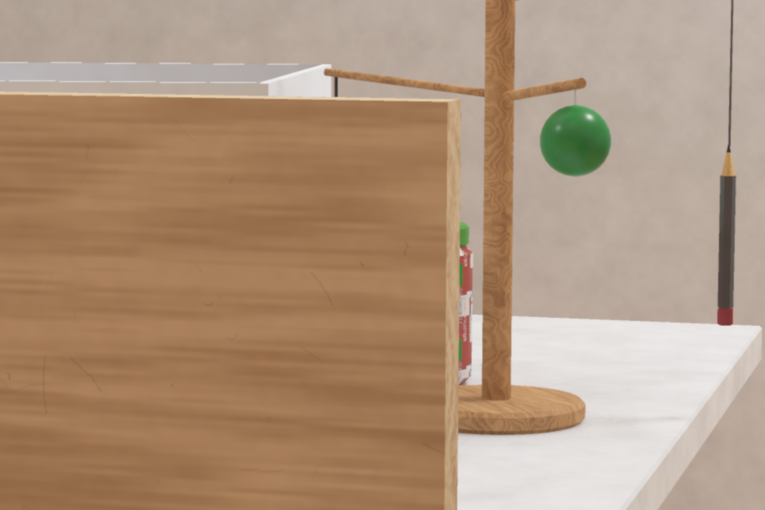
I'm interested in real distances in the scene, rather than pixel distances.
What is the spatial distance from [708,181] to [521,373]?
2.18 metres

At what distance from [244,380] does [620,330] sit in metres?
1.15

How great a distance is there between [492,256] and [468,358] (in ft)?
0.55

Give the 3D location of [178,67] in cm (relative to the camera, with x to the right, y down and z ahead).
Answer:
(-15.1, -13.8, 176.3)

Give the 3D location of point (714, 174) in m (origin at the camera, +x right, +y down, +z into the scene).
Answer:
(0.535, -0.130, 3.850)

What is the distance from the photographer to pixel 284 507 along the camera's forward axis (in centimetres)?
82.5

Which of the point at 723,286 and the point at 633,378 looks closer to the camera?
the point at 723,286

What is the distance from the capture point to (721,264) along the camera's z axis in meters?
1.54

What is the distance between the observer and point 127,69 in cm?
176.6

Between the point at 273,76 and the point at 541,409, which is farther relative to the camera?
the point at 273,76

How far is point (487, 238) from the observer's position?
1518 millimetres

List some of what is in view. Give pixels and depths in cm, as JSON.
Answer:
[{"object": "ball", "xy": [575, 140], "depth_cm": 140.7}]

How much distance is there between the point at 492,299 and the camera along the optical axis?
1.52 meters

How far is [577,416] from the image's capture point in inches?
59.39

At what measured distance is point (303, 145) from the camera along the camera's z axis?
81.0 centimetres

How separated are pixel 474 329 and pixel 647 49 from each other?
6.550ft

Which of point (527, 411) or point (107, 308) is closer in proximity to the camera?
point (107, 308)

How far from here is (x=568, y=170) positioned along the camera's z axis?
4.651ft
